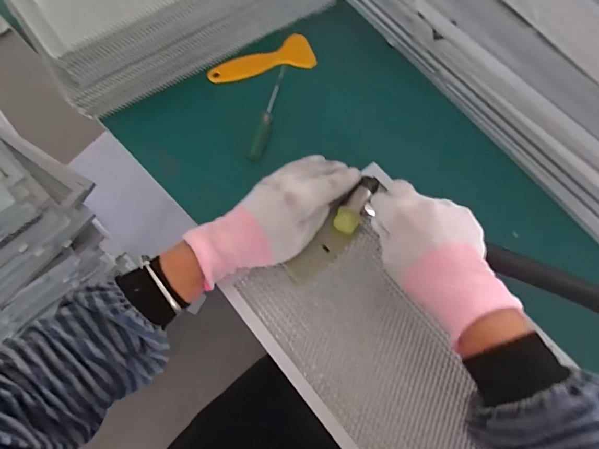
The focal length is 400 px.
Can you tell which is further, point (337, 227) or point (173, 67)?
point (173, 67)

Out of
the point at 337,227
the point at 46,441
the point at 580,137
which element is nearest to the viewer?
the point at 46,441

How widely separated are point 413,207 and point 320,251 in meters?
0.11

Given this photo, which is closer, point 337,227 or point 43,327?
point 43,327

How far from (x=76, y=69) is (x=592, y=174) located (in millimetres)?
541

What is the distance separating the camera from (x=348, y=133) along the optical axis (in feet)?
1.66

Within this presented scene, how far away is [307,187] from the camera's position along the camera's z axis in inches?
14.08

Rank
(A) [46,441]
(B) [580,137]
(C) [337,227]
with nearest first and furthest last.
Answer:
(A) [46,441] < (C) [337,227] < (B) [580,137]

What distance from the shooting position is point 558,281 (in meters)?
0.34

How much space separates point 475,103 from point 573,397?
34.6cm

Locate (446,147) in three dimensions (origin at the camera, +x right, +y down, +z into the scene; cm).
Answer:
(18.7, -9.8, 50.1)

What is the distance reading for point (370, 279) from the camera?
1.256 ft

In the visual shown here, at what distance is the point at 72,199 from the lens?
50.4 cm

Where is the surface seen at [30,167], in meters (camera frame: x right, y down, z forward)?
(-0.341, -0.072, 0.502)

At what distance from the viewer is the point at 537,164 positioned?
44.8 centimetres

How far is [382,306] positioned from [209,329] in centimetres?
95.7

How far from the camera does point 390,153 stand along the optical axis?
1.683ft

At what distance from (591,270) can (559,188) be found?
0.309 ft

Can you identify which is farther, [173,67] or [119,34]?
[173,67]

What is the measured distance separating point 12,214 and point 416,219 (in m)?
0.40

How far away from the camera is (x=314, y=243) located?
0.39 metres

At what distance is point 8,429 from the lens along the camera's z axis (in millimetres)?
256

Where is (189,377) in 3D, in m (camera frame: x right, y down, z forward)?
(-0.336, 0.469, 1.214)
